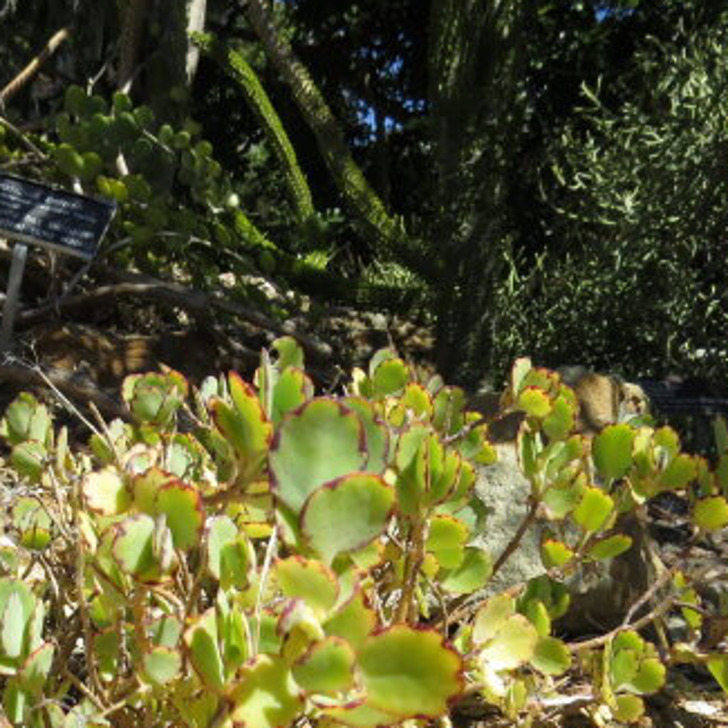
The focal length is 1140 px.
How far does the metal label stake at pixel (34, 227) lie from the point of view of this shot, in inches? 57.7 inches
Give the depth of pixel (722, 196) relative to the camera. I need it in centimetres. 157.4 centimetres
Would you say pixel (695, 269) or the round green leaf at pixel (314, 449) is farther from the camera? pixel (695, 269)
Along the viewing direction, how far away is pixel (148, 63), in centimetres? 218.8 centimetres
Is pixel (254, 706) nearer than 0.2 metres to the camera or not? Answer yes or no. no
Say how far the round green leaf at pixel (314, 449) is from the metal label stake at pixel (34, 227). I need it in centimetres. 98.0 centimetres
